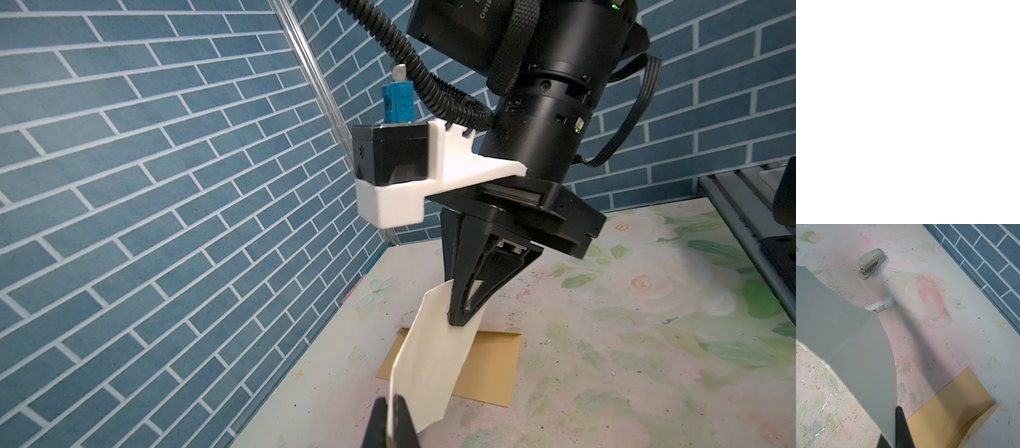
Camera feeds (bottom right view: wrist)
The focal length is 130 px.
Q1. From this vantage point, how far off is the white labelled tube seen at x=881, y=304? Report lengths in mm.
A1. Close to 335 mm.

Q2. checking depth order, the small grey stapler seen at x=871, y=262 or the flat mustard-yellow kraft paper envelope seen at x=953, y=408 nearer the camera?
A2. The flat mustard-yellow kraft paper envelope is in front.

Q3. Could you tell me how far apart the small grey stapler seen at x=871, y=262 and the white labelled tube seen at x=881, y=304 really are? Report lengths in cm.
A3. Looks like 12.8 cm.

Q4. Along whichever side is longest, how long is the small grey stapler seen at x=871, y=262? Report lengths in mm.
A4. Estimated 99 mm.

